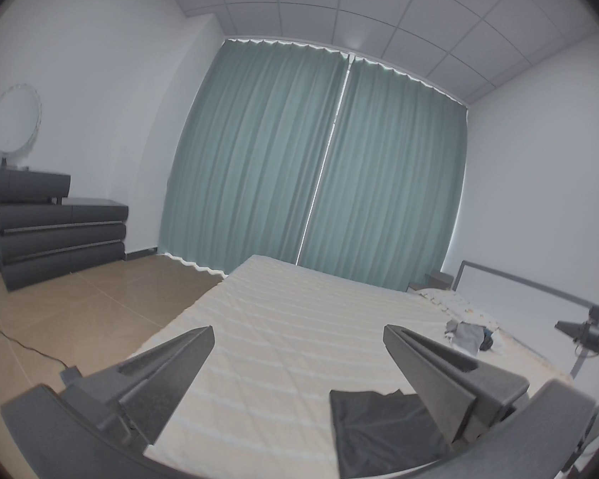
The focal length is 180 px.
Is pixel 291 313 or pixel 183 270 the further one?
pixel 183 270

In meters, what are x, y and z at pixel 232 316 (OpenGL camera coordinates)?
(-0.235, -0.271, -0.596)

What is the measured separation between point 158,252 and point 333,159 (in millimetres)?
2264

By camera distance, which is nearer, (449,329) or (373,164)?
(449,329)

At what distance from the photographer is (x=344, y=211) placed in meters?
1.817

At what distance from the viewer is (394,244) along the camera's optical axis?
72.73 inches

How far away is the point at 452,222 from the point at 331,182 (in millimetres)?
1528

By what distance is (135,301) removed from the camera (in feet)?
3.206

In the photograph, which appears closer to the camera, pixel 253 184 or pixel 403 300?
pixel 403 300

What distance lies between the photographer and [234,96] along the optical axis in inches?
66.27

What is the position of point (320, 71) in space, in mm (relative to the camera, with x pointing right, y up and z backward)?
(246, 1891, -1621)

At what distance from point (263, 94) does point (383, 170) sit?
60.48 inches

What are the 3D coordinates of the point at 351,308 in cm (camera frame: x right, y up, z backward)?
(28.7, -37.8, -95.5)

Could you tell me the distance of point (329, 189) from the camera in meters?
1.792

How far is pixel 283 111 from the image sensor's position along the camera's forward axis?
5.596 ft

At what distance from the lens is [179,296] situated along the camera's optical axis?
128.2 centimetres

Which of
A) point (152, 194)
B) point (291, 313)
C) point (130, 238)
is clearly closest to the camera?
point (291, 313)

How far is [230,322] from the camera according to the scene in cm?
56.1

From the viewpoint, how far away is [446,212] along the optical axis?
1782mm

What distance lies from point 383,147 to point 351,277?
1419mm

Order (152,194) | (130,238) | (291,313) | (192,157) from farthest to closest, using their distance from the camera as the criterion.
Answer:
(192,157)
(152,194)
(130,238)
(291,313)

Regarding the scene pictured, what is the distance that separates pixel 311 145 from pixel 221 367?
1890mm

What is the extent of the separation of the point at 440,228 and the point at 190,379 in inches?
95.66
